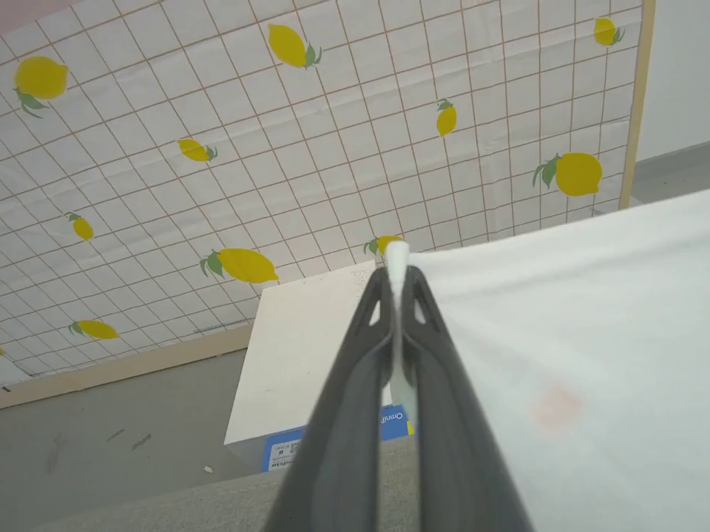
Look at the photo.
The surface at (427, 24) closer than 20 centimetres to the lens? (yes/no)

no

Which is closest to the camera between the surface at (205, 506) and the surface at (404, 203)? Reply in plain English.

It's the surface at (205, 506).

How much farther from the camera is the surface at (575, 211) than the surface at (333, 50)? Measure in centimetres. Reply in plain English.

Close to 16.2 centimetres.

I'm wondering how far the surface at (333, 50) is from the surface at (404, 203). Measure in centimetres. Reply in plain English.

Somewhere around 24.9 centimetres.

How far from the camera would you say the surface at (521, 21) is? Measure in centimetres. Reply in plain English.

Looks like 44.0 centimetres.

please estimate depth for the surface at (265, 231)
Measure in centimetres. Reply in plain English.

Maybe 62.0 centimetres.

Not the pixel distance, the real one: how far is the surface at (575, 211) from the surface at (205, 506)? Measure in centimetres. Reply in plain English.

Roughly 67.2 centimetres.

